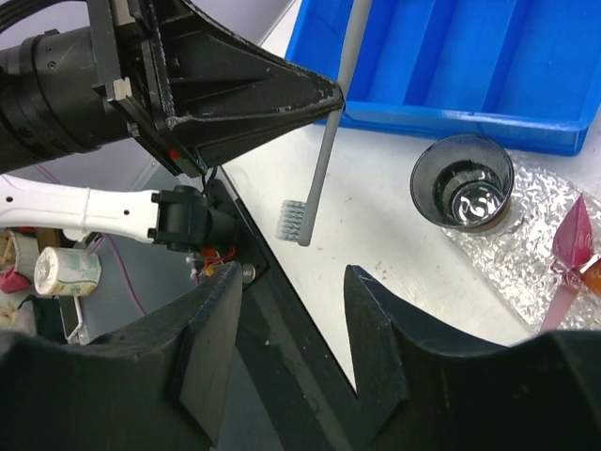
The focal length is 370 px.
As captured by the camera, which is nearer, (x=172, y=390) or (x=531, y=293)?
(x=172, y=390)

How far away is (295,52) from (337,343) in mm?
384

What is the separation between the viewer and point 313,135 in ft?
1.790

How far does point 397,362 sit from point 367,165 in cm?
43.5

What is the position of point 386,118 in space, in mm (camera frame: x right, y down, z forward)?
(101, -120, 422)

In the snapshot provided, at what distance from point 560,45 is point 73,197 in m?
0.564

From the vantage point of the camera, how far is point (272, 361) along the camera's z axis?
1.710ft

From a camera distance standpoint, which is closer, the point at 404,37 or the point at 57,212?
the point at 57,212

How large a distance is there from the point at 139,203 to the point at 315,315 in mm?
271

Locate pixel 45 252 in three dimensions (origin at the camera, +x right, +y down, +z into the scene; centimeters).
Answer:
(-54.6, 6.1, 78.9)

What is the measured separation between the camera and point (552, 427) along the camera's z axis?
34 millimetres

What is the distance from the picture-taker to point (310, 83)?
0.595ft

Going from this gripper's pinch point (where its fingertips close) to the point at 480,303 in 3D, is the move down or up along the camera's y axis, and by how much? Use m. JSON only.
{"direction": "down", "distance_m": 0.065}

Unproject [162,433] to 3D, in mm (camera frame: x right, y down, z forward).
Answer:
(-25, 39, 68)

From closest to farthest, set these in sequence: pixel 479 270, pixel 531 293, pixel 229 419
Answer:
pixel 531 293 < pixel 479 270 < pixel 229 419

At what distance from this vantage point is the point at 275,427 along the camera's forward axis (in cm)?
50.2

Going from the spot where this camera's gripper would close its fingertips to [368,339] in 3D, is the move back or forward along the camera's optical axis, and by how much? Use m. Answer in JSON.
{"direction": "back", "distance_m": 0.053}

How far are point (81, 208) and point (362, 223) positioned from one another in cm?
34.6

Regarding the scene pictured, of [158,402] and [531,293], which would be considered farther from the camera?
[531,293]

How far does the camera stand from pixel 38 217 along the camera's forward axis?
1.386 ft

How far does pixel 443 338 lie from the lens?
0.240 feet

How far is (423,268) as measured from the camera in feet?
1.393

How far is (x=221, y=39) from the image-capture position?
7.29 inches

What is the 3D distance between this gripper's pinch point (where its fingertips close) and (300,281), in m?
0.374

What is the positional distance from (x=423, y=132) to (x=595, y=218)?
18.8cm

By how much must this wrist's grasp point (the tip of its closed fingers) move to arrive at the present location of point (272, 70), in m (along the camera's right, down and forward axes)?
(-0.010, -0.095, 0.033)

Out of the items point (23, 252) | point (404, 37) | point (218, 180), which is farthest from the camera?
point (23, 252)
